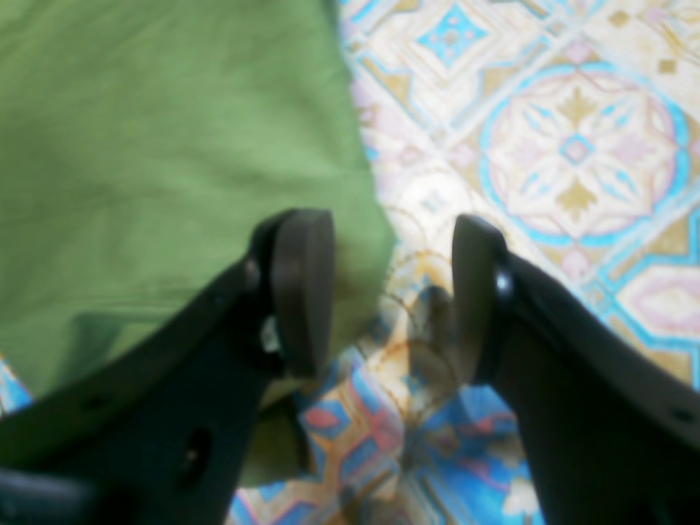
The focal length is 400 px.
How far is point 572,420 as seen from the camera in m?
0.065

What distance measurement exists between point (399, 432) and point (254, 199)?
123 mm

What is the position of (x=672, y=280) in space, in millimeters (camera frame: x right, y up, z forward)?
(131, -7, 151)

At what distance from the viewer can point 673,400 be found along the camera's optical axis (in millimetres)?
51

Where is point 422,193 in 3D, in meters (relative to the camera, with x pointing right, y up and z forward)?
(0.036, 0.033, 0.191)

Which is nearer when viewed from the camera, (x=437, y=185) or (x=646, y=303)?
(x=646, y=303)

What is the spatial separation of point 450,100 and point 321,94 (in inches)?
2.49

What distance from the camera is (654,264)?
6.05 inches

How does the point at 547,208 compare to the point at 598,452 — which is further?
the point at 547,208

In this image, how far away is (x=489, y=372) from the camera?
9.4 cm

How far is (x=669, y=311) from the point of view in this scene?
14.9 cm

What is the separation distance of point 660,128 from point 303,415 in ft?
0.671

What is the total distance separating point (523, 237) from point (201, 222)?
148 millimetres

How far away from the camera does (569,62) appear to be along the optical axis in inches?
7.11

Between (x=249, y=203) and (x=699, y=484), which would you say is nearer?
(x=699, y=484)

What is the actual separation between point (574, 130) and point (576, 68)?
0.104 ft

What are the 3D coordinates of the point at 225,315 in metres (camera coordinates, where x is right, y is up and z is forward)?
(-0.024, -0.010, 0.079)

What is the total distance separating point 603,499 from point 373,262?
0.438 ft

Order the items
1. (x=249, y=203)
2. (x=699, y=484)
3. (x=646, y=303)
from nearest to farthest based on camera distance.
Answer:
(x=699, y=484) → (x=646, y=303) → (x=249, y=203)

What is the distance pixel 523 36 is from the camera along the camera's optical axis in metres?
0.190

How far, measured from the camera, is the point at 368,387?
18.0cm

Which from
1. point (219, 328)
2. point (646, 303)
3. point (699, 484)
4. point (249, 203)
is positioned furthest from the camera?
point (249, 203)

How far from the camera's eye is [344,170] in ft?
0.600
